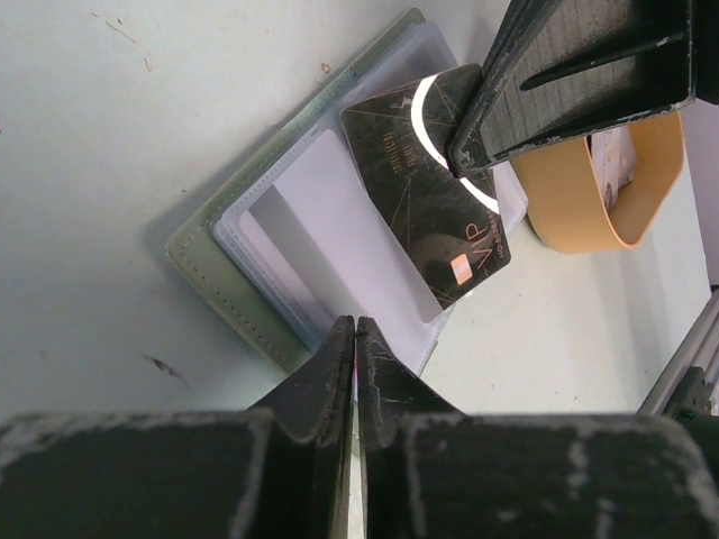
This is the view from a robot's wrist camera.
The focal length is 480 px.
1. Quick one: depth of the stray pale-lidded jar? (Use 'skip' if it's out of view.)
skip
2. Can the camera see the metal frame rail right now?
Yes
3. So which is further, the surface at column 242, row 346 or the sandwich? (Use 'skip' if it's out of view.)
skip
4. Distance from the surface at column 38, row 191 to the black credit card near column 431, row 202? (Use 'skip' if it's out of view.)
Around 0.124 m
